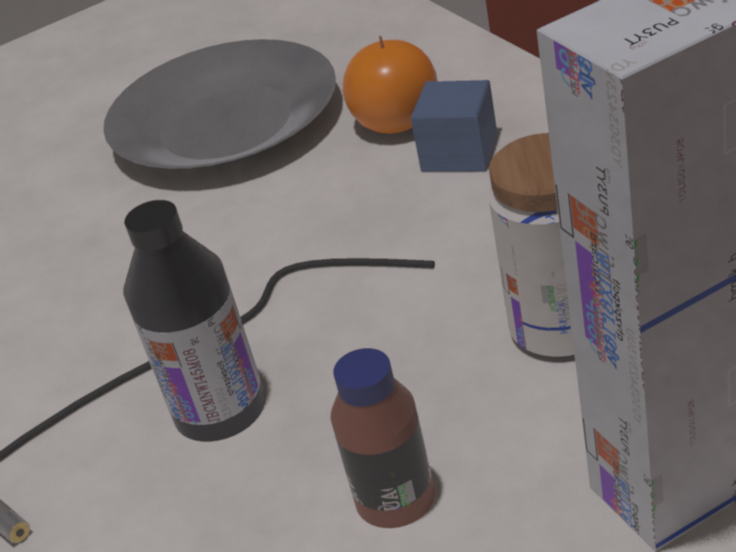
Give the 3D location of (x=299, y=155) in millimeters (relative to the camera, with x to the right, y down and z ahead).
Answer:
(-54, -95, 1017)

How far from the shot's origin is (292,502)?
2.404 feet

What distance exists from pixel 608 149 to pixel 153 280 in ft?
0.976

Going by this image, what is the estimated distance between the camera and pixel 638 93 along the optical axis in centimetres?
49.5

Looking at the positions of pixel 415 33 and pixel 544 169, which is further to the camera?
pixel 415 33

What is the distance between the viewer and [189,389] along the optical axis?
0.756 m

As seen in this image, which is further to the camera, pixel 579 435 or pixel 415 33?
pixel 415 33

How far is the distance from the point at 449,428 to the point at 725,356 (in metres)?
0.198

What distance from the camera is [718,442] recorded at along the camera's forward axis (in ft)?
2.098

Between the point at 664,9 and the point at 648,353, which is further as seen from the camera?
the point at 648,353

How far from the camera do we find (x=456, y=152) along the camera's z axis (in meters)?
0.946

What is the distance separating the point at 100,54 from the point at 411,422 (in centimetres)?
67.8

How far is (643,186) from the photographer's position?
1.713 feet

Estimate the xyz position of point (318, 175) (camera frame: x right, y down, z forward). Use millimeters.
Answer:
(-38, -77, 989)

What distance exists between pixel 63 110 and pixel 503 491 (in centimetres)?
61.7

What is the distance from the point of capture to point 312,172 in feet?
3.262

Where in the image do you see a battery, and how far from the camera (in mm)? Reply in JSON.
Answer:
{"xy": [12, 524], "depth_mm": 740}

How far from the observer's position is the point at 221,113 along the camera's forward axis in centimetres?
108.2
